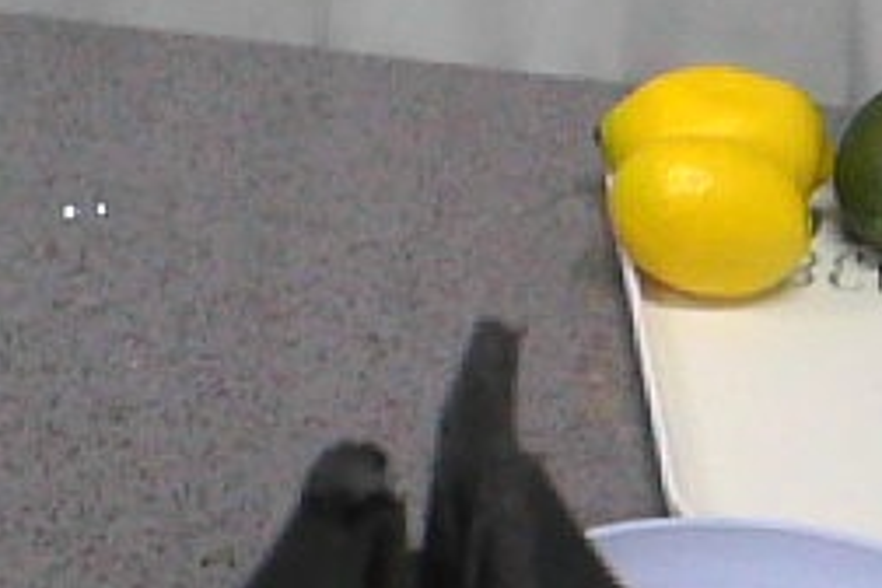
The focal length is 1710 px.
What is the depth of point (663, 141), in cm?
62.9
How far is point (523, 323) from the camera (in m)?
0.614
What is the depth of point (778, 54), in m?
0.818
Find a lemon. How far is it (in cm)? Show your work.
Location: (712, 222)
Endpoints: (610, 218), (810, 218)
Size in pixels = 810 - 610 = 200 px
True size ≈ 7.2 cm
Distance from the camera = focal length × true size / size in pixels = 1710 × 7.2 / 200 = 61.6 cm
